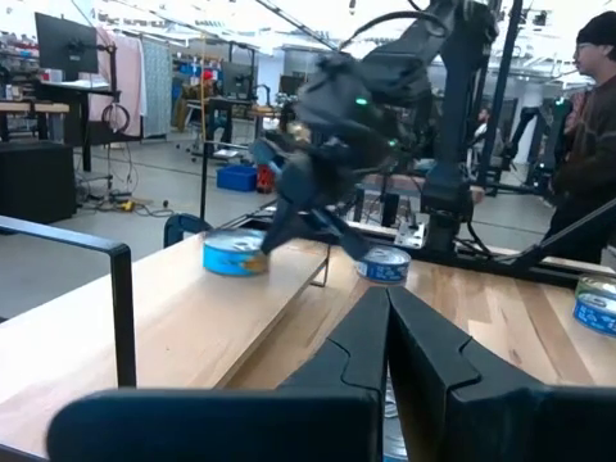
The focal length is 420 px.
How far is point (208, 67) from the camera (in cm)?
407.6
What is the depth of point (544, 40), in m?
3.045
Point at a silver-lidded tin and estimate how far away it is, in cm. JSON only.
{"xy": [593, 282], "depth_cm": 64.7}
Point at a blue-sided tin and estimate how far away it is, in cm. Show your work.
Location: (234, 256)
Opposite edges: (203, 252), (262, 252)
Size in pixels = 262 - 203 = 59 px
True size ≈ 7.0 cm
Distance = focal length · true size / size in pixels = 420 · 7.0 / 59 = 49.8 cm
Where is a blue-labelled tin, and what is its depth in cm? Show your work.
Location: (384, 263)
Opposite edges: (357, 265), (408, 265)
Size in pixels = 408 - 357 = 51 px
True size ≈ 8.0 cm
Distance = focal length · true size / size in pixels = 420 · 8.0 / 51 = 65.9 cm
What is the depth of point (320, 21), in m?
3.776
